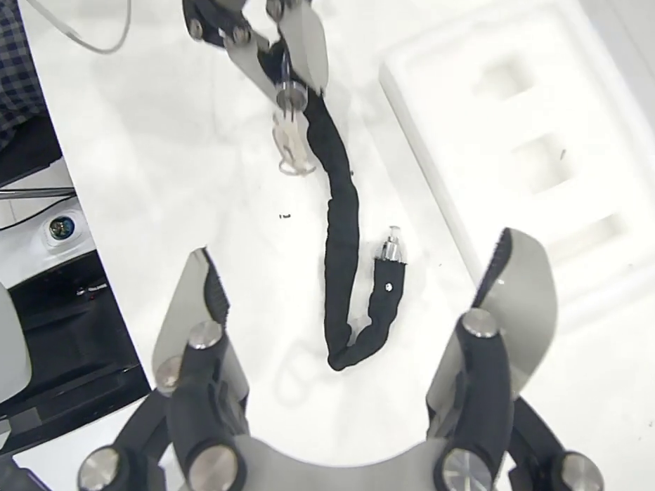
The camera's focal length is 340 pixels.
**For my lab report, what is the width of the white foam tray? No need to be exact.**
Somewhere near 23 cm.

**Depth to the small metal pin, please. No need to be exact.**
35 cm.

